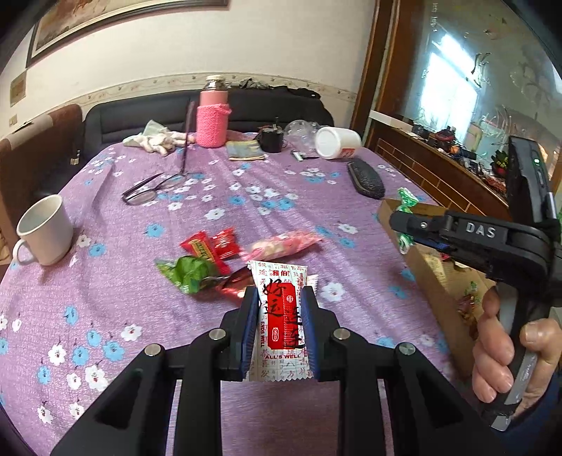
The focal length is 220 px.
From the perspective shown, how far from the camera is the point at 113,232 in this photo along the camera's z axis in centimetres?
22.8

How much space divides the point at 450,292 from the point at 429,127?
52.36 inches

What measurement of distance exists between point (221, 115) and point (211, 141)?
0.071 meters

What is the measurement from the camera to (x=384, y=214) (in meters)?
0.324

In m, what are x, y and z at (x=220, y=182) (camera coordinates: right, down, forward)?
(-0.101, -0.091, 0.351)

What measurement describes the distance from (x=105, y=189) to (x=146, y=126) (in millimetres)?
294

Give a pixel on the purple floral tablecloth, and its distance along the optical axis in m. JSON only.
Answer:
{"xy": [105, 298], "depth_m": 0.160}

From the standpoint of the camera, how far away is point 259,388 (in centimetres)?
13.6

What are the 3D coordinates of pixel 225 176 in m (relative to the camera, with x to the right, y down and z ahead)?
(-0.096, -0.107, 0.369)

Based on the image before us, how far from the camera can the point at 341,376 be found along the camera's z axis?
6.1cm

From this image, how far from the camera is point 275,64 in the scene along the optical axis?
4.121 feet

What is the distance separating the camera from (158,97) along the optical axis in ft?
3.494

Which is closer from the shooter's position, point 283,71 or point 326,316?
point 326,316

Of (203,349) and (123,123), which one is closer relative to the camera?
(203,349)

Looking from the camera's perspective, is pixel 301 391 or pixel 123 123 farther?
pixel 123 123

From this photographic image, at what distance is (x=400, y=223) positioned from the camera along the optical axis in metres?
0.171

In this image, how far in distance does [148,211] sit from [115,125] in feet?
4.441

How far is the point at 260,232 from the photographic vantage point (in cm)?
27.3

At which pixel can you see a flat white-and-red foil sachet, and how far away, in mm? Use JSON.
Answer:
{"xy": [281, 315], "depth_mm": 109}
